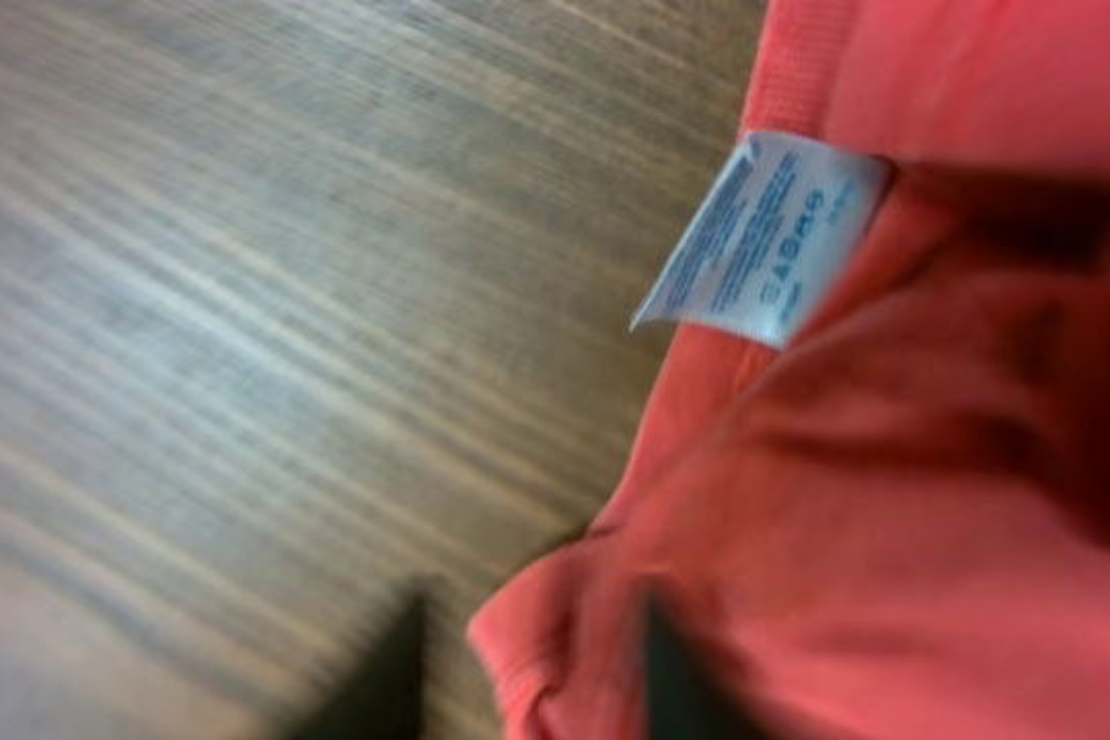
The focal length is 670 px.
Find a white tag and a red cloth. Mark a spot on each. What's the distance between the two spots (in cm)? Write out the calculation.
White tag: pixel (782, 216), depth ≈ 10.9 cm
Red cloth: pixel (897, 514), depth ≈ 11.5 cm
Difference in the image plane ≈ 5.5 cm
Depth difference = 11.5 - 10.9 = 0.6 cm
Distance = sqrt(difference in the image plane^2 + depth difference^2) = sqrt(5.5^2 + 0.6^2) = 5.5 cm
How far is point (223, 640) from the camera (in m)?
0.173
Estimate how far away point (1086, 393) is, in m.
0.106
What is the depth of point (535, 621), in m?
0.150
